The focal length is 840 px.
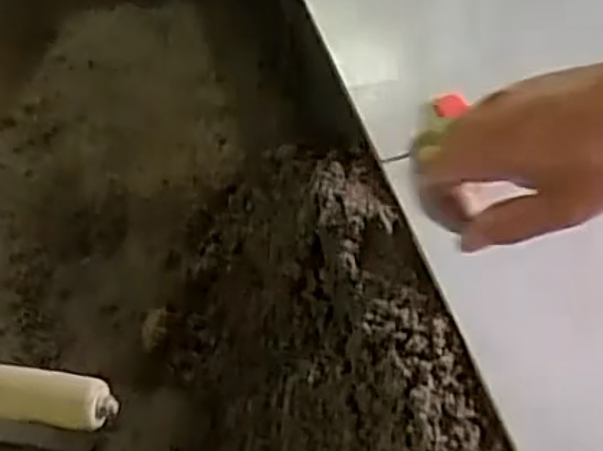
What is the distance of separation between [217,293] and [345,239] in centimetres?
11.4

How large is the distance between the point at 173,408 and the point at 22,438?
10.1 cm

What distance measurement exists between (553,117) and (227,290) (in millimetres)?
282

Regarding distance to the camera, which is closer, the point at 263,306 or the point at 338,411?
the point at 338,411

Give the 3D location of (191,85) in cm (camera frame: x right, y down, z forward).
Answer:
(-10.3, -13.1, 79.4)

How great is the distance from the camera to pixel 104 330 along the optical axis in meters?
0.618

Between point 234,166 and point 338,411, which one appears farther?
point 234,166

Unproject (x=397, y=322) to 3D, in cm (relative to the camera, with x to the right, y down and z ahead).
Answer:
(5.7, 5.8, 49.9)

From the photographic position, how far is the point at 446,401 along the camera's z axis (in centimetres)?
46.2

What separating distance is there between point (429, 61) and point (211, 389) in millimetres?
1341

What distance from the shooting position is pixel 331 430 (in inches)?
19.80

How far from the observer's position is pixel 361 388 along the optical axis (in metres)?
0.495

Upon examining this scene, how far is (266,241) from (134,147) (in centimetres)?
20.8

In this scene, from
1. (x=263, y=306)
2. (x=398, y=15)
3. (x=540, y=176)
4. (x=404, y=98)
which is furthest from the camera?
(x=404, y=98)

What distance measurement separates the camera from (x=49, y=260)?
0.664 metres

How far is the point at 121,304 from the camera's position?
0.627m

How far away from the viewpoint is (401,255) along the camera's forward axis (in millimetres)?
530

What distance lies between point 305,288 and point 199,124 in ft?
0.915

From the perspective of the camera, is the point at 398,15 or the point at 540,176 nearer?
the point at 540,176

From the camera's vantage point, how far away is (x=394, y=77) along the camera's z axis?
1802mm

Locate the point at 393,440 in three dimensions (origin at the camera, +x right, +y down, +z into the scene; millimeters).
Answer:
(51, 119, 462)

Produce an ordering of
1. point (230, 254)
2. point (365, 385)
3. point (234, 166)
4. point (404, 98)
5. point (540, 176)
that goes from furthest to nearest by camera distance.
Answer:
point (404, 98) > point (234, 166) > point (230, 254) > point (365, 385) > point (540, 176)

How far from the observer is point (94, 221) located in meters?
0.685
